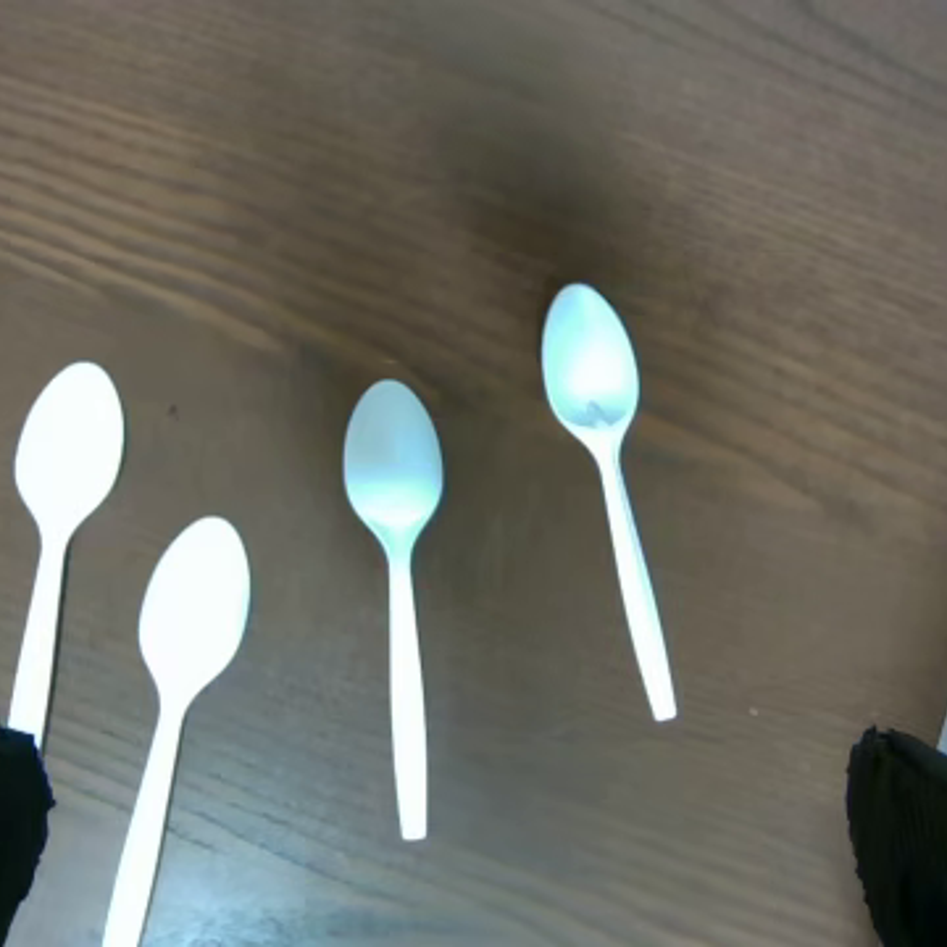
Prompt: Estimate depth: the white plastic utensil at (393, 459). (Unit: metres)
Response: 0.324

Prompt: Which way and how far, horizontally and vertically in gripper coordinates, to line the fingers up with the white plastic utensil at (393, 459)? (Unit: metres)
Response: 0.016 to the left and 0.065 down

